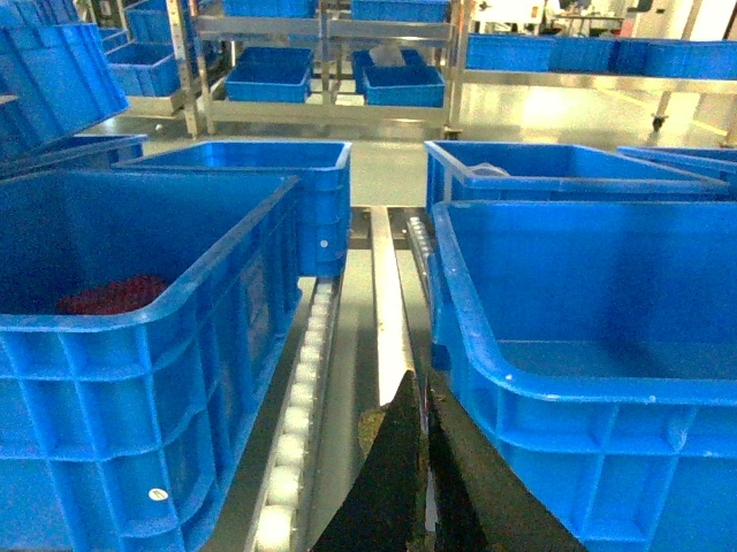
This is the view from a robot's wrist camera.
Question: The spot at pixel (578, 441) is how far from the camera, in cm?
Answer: 18.6 cm

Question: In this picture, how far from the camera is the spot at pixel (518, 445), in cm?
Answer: 18.5 cm

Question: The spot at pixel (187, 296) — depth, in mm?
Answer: 235 mm

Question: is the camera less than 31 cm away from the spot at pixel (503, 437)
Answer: Yes

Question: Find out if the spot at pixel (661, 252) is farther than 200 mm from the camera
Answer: Yes

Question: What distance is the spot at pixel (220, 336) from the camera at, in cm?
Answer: 30.9 cm

